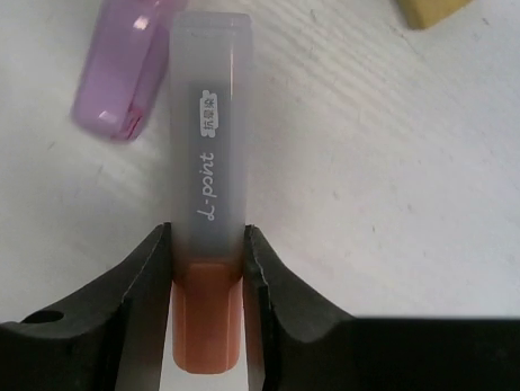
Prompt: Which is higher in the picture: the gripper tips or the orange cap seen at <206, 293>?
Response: the gripper tips

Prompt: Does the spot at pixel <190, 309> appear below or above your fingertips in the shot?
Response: below

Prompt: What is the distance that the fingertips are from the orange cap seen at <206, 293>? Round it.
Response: 2 cm

